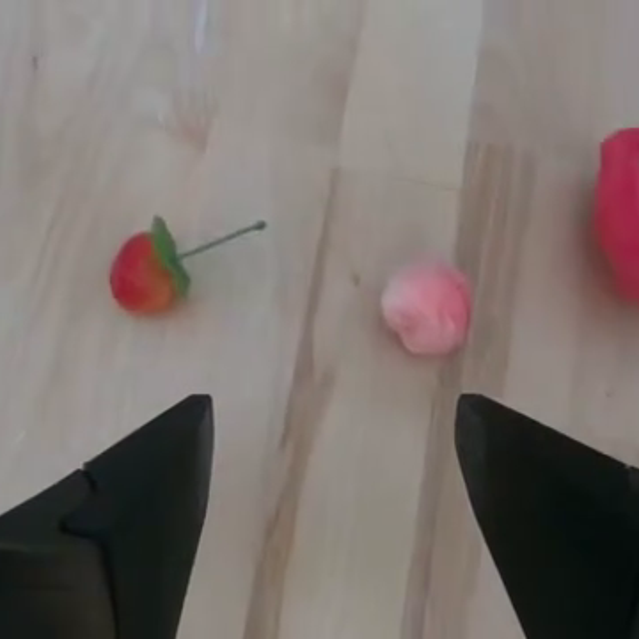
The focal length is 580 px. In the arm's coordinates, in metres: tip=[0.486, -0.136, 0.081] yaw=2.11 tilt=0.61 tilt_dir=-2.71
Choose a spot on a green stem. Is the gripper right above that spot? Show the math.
Green stem: at (226, 238)
Spot straight below the gripper: (299, 445)
Gap right in the image ~ -0.026 m
Gap up in the image ~ 0.070 m
Image right, in the arm's axes = (cos(yaw), sin(yaw)) = (cos(2.11), sin(2.11)) = (-0.513, 0.858)
Image up, in the arm's axes = (-sin(yaw), cos(yaw)) = (-0.858, -0.513)
Move = gap right * image right + gap up * image up = -0.026 * (-0.513, 0.858) + 0.070 * (-0.858, -0.513) = (-0.047, -0.058) m
Target = tip + move = (0.486, -0.136) + (-0.047, -0.058) = (0.439, -0.194) m
Distance to move = sqrt((-0.047)**2 + (-0.058)**2) = 0.075 m
Lined up (within 0.02 m)? 0.075 >= 0.02, so no
